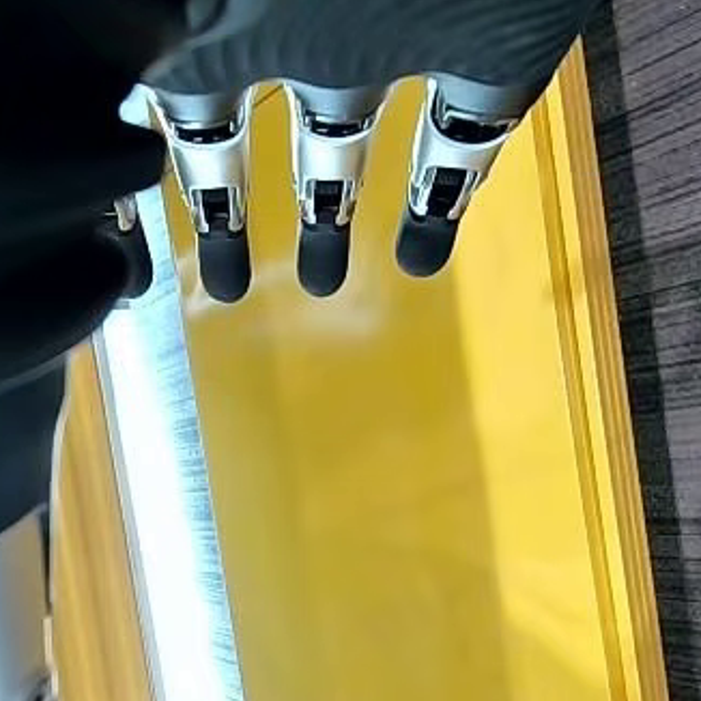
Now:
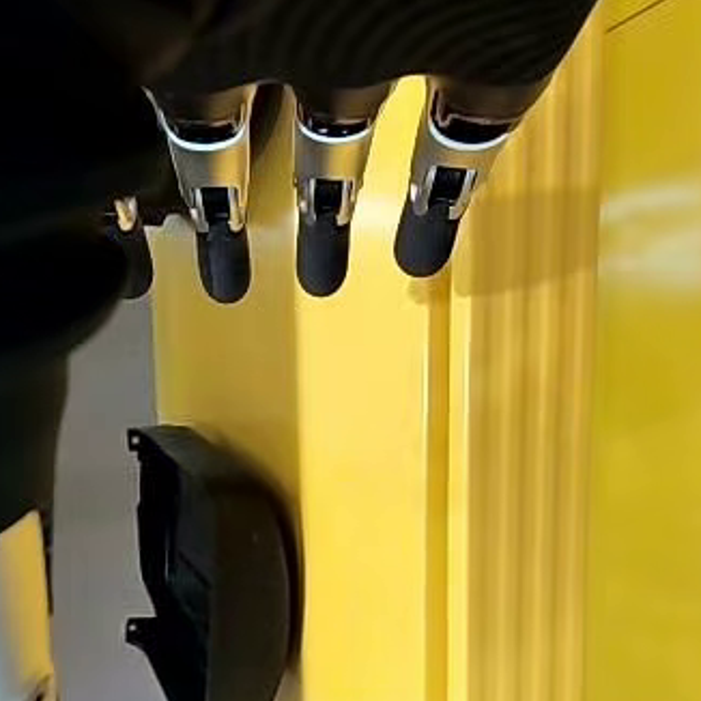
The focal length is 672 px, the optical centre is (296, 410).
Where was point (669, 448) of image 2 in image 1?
[341, 470]
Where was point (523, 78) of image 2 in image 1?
on the gripper
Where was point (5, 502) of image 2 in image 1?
on the gripper
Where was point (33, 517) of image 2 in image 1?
on the gripper
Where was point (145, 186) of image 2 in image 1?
on the gripper
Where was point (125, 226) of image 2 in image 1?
on the gripper
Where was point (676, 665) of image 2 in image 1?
[384, 665]
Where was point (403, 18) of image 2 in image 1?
on the gripper
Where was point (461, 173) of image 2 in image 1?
on the gripper
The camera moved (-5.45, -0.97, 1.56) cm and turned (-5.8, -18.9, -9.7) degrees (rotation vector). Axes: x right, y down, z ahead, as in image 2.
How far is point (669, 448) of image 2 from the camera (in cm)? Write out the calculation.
Match in image 1: (341, 470)
Lens distortion: small
With the camera's turn undone = (341, 470) rotated by (5.8, 18.9, 9.7) degrees = (570, 431)
Disparity in x = 570 − 669 = -99 px
Pixels from centre = 570 − 296 = 274 px
Depth = (focal length × move right − pixels from centre × move ahead) / disparity = (672 × (-5.45) − 274 × 1.56) / (-99) = (-3662.4 − 427.44) / (-99) = -4089.84 / (-99) = 41.3 cm
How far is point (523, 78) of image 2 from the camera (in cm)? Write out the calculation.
Match in image 1: it moves with the camera, so can't triangulate
Estimated depth ≈ 8.6 cm
